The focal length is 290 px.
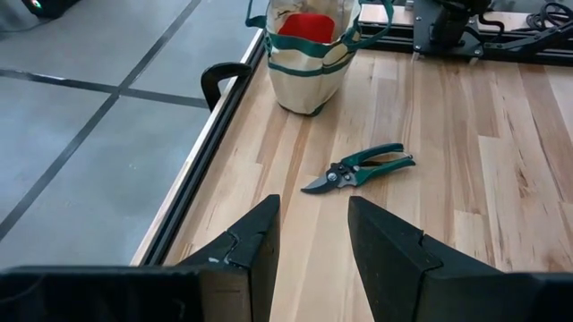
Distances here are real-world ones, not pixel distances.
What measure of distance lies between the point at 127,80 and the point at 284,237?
2.07m

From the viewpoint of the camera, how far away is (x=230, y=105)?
1.720ft

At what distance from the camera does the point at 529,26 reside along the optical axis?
1.942ft

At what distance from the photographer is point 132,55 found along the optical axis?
2169 millimetres

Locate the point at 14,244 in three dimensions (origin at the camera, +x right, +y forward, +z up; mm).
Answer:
(-1270, 1332, -377)

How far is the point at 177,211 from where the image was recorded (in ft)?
1.33

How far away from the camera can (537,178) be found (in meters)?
0.41

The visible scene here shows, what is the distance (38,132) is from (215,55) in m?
1.21

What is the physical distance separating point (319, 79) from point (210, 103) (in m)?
0.25

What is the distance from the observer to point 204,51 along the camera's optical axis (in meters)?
2.13

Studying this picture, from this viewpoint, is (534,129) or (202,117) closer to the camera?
(534,129)

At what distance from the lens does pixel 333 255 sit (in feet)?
1.21

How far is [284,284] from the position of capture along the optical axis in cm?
35.3

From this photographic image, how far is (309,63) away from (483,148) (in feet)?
0.99

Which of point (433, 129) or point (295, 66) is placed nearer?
point (295, 66)

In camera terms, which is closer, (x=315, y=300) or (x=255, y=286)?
(x=255, y=286)

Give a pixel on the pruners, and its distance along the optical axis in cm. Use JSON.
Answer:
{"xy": [359, 167], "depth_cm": 43.1}

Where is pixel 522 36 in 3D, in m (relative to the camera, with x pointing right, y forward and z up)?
(0.459, 0.561, 0.250)
